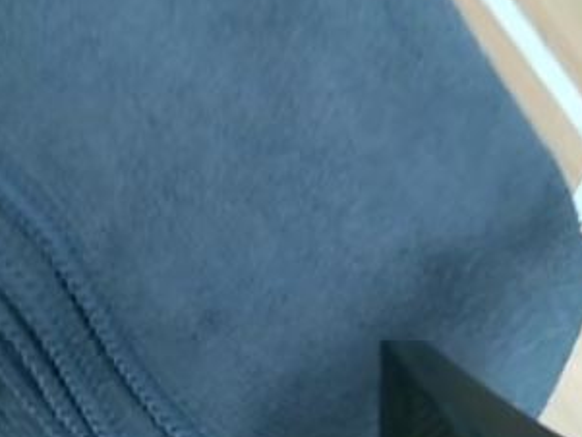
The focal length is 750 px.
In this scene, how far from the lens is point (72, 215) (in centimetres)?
14.4

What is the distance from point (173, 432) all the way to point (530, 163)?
0.438ft

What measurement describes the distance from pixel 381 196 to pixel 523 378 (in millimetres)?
58

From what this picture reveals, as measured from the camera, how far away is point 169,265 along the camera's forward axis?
0.513 feet

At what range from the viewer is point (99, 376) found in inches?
5.62

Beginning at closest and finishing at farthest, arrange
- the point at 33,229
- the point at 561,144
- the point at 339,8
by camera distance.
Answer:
1. the point at 33,229
2. the point at 339,8
3. the point at 561,144

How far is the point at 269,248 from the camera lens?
169 mm

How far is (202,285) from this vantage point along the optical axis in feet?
0.524

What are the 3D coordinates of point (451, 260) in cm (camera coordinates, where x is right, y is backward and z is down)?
(4.1, -19.8, 1.1)

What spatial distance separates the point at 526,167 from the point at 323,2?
0.079m

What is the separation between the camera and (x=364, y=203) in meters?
0.187

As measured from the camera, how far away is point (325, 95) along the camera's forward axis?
185 mm

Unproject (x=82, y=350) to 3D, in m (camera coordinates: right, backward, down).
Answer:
(-0.040, -0.141, 0.025)

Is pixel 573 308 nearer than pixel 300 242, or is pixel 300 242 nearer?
pixel 300 242

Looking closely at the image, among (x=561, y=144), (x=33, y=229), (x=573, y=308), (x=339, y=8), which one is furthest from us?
(x=561, y=144)

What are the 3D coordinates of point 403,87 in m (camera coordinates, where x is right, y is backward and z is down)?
(0.030, -0.202, -0.035)

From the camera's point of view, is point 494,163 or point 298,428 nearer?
point 298,428

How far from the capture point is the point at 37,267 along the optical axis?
13.8 cm

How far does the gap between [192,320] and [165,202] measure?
0.083 feet

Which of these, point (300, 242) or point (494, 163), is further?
point (494, 163)

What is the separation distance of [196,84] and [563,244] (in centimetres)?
11.8

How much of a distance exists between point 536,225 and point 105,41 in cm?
13.1

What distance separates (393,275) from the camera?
186 mm
